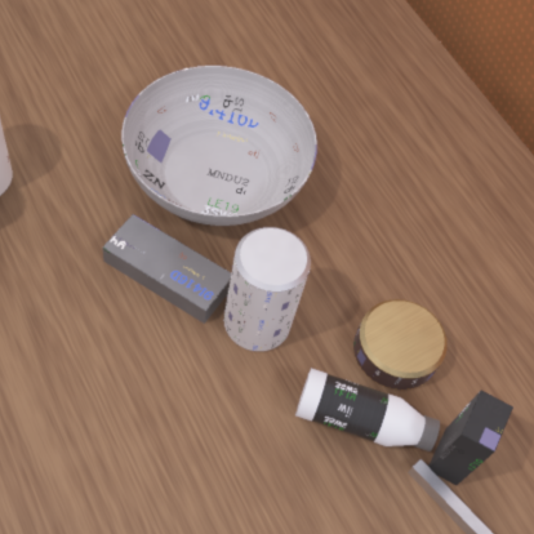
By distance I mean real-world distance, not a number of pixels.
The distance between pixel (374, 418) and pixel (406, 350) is 0.084 m.
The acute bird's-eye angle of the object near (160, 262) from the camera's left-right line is 32 degrees.
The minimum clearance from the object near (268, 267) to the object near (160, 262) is 0.009 m.
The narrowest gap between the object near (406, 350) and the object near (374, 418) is 0.019 m.
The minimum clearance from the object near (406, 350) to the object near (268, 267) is 0.064 m.
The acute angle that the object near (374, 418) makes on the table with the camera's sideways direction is 17 degrees.
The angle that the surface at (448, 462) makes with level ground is 90 degrees.
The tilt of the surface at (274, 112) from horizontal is 56 degrees.
